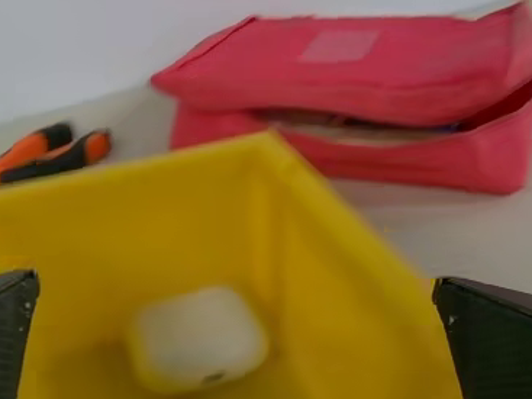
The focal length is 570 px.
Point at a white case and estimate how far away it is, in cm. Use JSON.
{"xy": [194, 340], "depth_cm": 21.8}
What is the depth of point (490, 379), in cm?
8.3
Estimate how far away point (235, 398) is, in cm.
22.0
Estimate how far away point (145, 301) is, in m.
0.24
